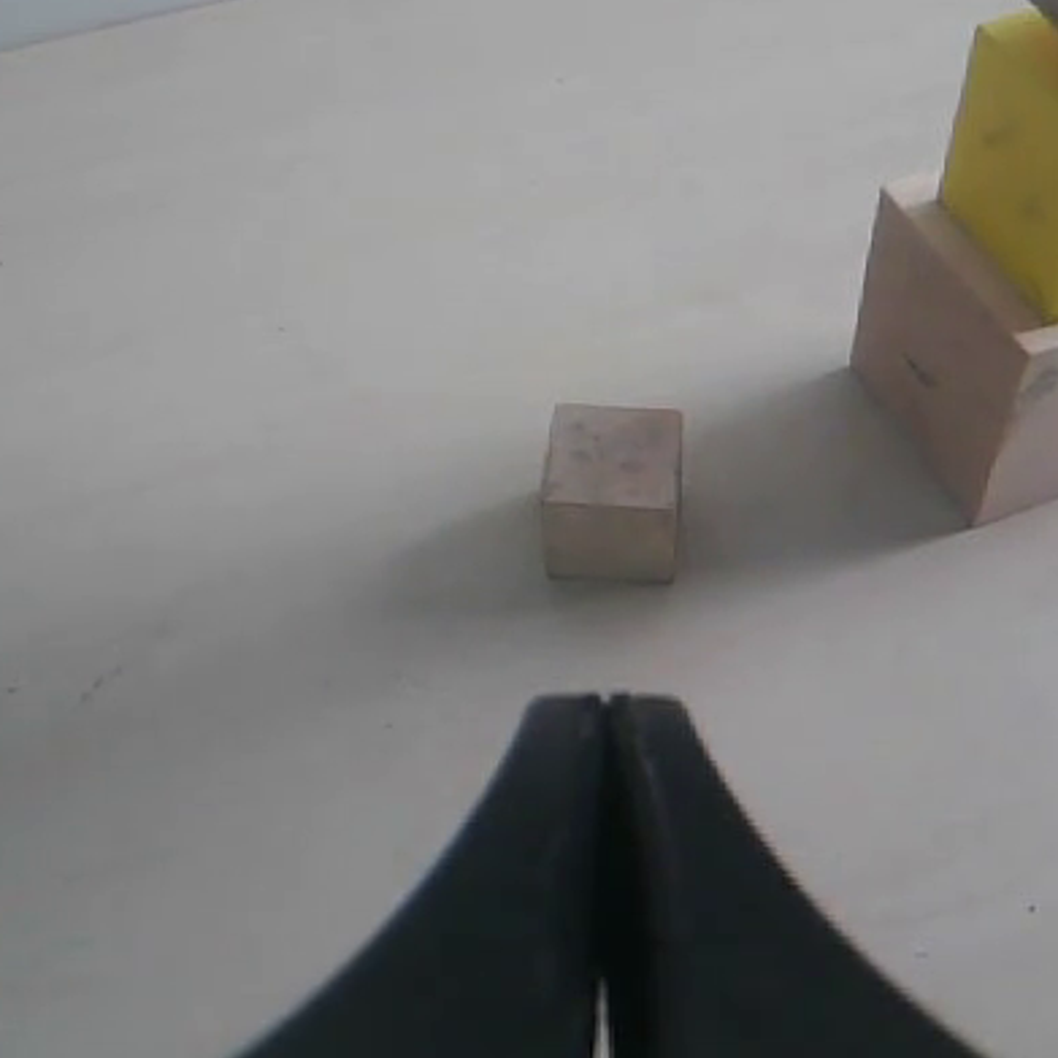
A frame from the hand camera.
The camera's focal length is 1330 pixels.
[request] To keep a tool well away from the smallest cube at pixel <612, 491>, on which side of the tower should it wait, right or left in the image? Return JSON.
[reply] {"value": "right"}
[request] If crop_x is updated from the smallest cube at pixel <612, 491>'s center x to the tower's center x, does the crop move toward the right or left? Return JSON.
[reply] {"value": "right"}
